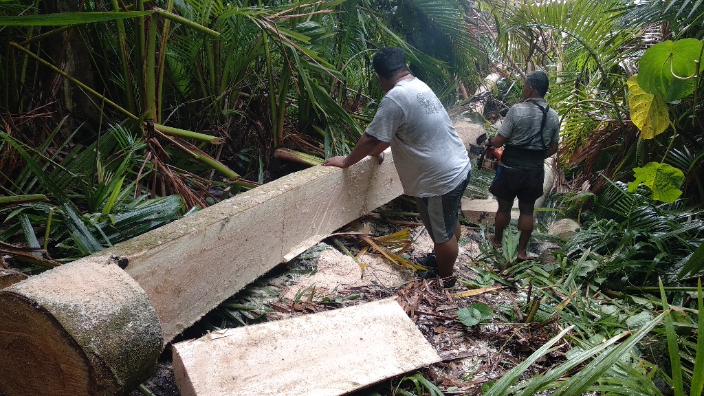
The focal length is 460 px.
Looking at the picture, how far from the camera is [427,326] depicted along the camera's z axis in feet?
9.05

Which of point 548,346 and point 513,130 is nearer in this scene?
point 548,346

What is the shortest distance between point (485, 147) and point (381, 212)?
1.19m

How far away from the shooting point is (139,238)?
2.07m

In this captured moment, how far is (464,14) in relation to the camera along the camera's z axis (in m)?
4.71

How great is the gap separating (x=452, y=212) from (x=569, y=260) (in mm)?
1353

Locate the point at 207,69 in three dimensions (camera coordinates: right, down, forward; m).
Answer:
(-1.13, -1.00, 3.56)

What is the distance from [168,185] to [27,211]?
2.54ft

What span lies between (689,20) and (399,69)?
3064 mm

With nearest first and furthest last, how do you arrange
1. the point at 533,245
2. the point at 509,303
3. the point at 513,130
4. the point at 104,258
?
the point at 104,258 < the point at 509,303 < the point at 513,130 < the point at 533,245

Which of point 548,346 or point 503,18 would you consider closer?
point 548,346

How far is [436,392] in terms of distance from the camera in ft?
7.08

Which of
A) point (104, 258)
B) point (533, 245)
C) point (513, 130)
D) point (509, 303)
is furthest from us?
point (533, 245)

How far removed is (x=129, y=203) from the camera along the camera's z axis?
2430 mm

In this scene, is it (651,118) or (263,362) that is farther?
(651,118)

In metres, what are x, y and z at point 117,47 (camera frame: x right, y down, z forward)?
(-1.64, -1.05, 3.19)

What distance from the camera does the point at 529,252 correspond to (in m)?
4.41

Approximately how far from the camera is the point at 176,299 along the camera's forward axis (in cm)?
218

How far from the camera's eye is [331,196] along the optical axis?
3357 mm

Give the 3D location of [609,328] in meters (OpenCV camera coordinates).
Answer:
(1.58, 0.80, 2.79)

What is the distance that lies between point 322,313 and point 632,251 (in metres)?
2.52

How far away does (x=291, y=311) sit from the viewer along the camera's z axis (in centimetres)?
260

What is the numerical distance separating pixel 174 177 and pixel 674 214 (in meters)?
3.88
